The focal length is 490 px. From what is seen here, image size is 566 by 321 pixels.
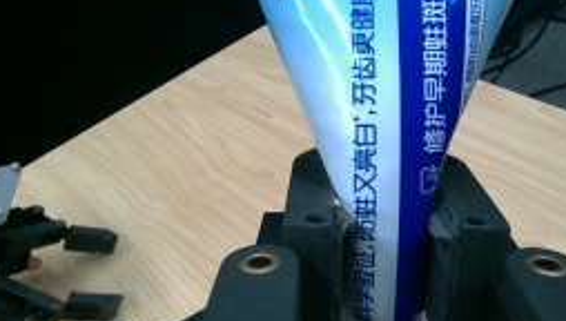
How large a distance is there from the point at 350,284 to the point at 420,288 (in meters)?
0.013

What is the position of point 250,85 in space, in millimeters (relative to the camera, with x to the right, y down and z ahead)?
(-37, -89, 592)

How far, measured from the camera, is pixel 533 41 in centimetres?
155.4

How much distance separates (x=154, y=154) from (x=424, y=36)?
48.9 cm

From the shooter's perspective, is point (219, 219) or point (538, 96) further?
point (538, 96)

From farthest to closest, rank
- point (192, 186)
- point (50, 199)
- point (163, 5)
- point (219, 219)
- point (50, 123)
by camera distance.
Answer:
point (163, 5) → point (50, 123) → point (50, 199) → point (192, 186) → point (219, 219)

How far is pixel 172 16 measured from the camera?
95.5cm

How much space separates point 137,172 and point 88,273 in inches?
4.78

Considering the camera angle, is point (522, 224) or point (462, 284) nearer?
point (462, 284)

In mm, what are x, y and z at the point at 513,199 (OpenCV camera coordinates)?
(192, 32, 383)

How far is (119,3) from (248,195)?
57.8 centimetres

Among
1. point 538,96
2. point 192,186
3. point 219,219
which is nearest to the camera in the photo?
point 219,219

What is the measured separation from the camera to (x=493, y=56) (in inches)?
62.32

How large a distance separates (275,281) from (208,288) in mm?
340

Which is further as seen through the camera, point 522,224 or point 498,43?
point 498,43

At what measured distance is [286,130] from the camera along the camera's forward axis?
0.516 metres

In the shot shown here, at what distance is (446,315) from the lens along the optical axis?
0.078 meters

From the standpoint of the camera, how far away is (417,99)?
7.5 centimetres

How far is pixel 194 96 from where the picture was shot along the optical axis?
1.965 ft

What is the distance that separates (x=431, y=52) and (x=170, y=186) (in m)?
0.443

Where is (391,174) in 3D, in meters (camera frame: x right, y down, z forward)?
(0.018, 0.002, 0.080)

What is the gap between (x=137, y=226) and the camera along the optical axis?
1.517 feet

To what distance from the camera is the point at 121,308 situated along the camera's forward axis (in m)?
0.398
